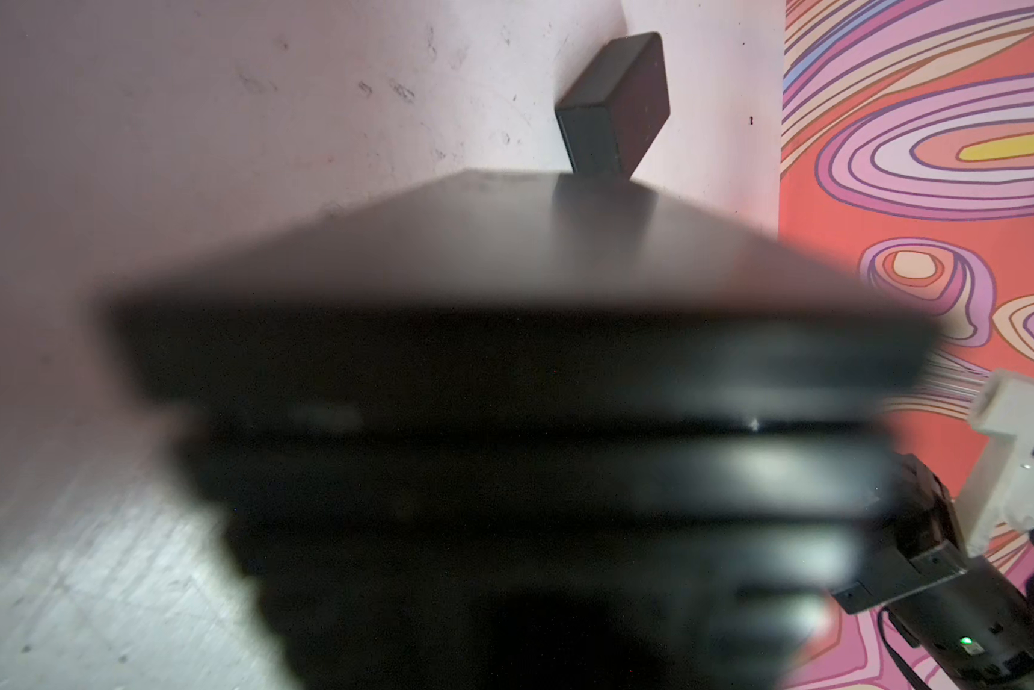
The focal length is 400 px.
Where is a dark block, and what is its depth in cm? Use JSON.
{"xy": [615, 106], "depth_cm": 15.2}
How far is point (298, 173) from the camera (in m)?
0.098
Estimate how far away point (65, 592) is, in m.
0.083
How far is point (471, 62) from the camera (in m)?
0.128
